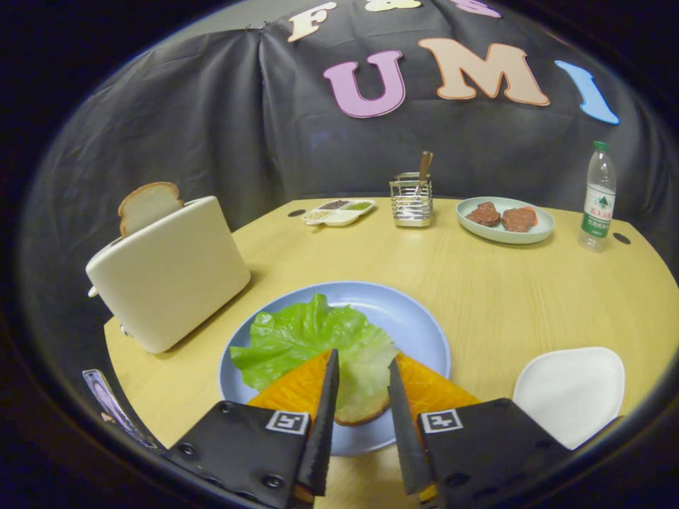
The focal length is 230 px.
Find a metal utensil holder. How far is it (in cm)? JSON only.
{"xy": [411, 200], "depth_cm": 42.9}
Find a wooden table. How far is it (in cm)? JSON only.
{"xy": [511, 290], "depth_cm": 24.3}
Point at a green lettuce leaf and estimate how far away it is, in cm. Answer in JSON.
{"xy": [305, 339], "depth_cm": 17.8}
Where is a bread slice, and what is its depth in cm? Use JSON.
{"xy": [355, 413], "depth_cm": 12.3}
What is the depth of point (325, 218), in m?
0.519
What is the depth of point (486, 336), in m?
0.193
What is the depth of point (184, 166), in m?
0.570
